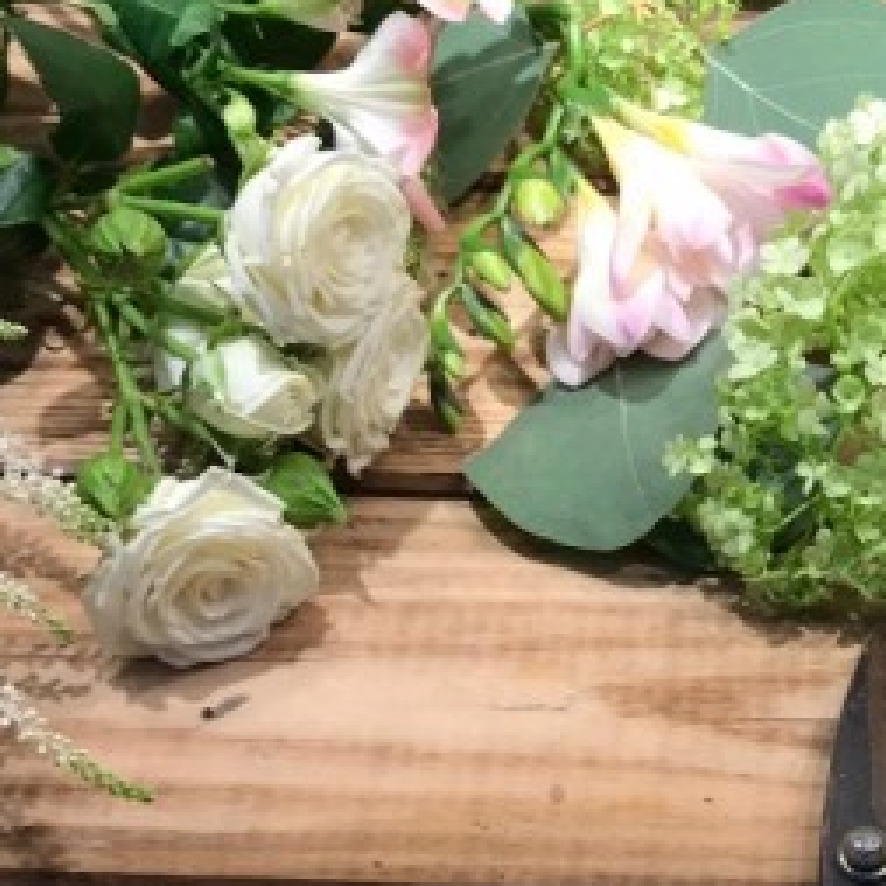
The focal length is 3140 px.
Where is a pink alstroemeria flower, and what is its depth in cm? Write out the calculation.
Pixel: (674, 236)
Edges: (558, 372), (754, 138)
Apparent span = sqrt((754 - 558)**2 + (372 - 138)**2) = 305 px
Physical span ~ 6.1 cm
Distance = focal length * physical span / apparent span = 3140 * 6.1 / 305 = 62.8 cm
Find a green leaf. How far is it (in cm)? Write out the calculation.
Pixel: (600, 453)
Edges: (499, 513), (726, 358)
Apparent span = sqrt((726 - 499)**2 + (513 - 358)**2) = 275 px
Physical span ~ 5.5 cm
Distance = focal length * physical span / apparent span = 3140 * 5.5 / 275 = 62.8 cm
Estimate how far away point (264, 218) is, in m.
0.589
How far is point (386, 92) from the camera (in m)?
0.627
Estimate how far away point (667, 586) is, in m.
0.623
